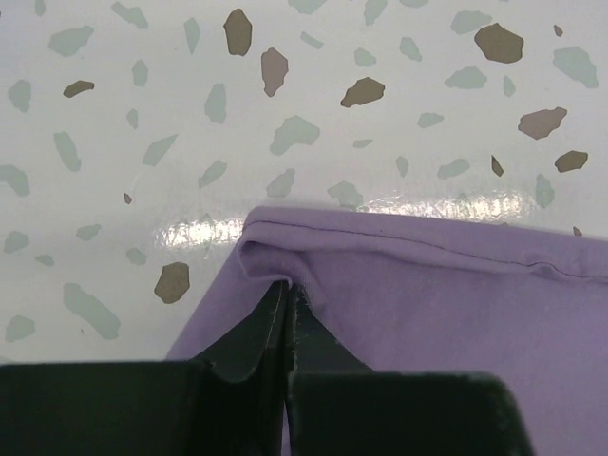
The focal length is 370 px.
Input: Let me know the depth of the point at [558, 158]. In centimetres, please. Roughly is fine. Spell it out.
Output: Sixteen centimetres.
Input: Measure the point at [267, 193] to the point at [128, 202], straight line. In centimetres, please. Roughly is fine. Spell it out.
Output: Six centimetres.
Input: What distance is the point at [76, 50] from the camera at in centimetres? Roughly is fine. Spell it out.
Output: Sixteen centimetres.
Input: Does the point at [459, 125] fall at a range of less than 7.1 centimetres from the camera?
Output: No.
